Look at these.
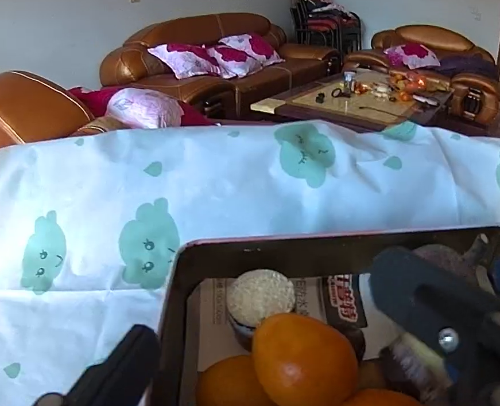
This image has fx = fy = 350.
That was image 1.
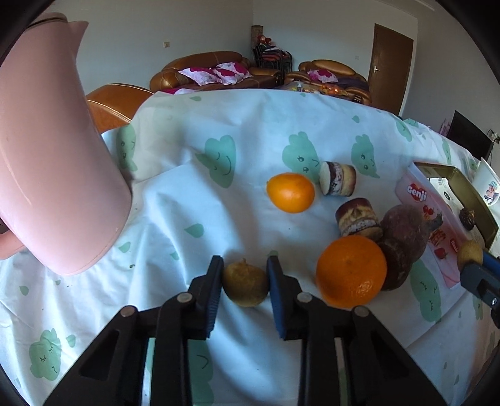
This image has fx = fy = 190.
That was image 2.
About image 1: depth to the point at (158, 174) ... 0.247 meters
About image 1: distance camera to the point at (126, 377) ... 0.080 meters
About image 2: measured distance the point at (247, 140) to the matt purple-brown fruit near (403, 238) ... 0.171 meters
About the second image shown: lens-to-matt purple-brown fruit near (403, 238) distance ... 0.104 meters
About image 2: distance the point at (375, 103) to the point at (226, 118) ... 4.554 meters
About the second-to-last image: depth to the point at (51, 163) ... 0.260 meters
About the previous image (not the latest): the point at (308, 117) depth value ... 1.463 meters
